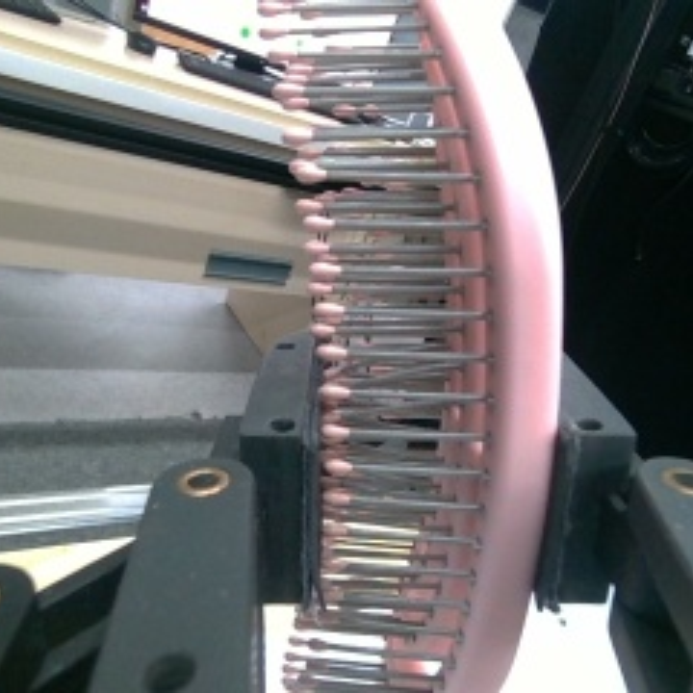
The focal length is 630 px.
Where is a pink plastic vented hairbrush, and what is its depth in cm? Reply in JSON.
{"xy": [437, 249], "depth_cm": 9.0}
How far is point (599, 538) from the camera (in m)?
0.085
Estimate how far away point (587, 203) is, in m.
1.308
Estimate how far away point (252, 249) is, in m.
1.447
